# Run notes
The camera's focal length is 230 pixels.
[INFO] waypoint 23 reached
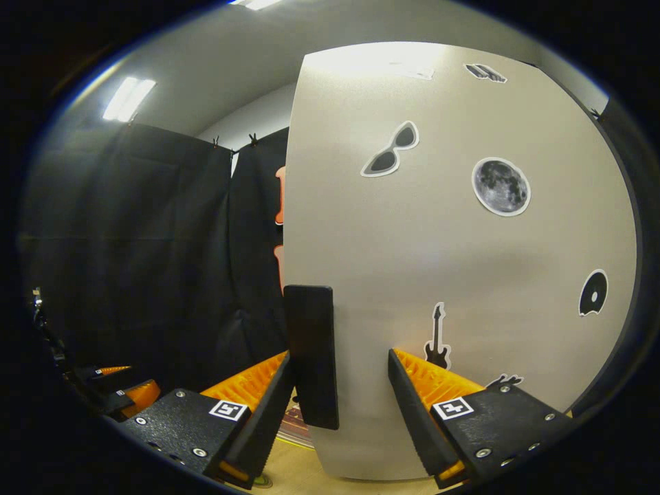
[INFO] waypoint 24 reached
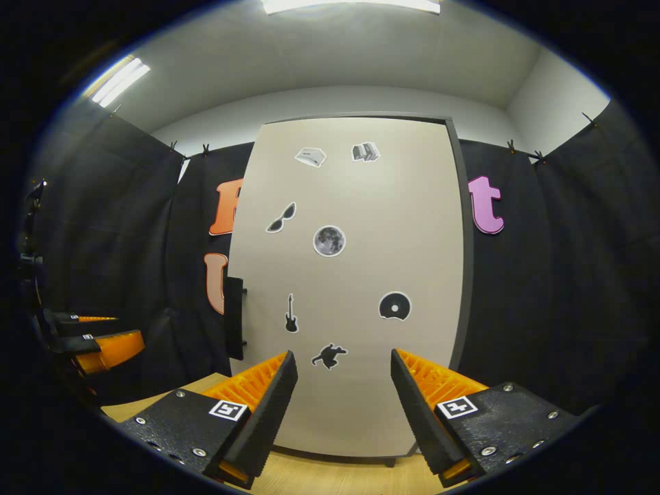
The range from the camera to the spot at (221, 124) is 1.316 meters.
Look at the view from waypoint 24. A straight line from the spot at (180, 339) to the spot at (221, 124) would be 1.674 meters long.
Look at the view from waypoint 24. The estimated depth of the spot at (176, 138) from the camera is 1.338 meters.
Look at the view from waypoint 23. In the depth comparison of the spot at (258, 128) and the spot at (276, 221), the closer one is the spot at (276, 221).
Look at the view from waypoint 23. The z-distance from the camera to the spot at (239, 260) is 0.886 meters.
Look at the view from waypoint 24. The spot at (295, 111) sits 1.266 meters from the camera.
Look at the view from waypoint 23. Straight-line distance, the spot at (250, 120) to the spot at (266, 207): 1.290 meters.
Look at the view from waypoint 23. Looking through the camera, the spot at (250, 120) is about 1.478 meters away.
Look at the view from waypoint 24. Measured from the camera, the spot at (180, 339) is 0.808 meters away.
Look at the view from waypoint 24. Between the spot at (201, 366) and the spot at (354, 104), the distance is 1.962 meters.
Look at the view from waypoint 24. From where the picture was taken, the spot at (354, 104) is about 1.167 meters away.
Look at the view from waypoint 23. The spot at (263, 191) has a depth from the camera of 0.837 meters.
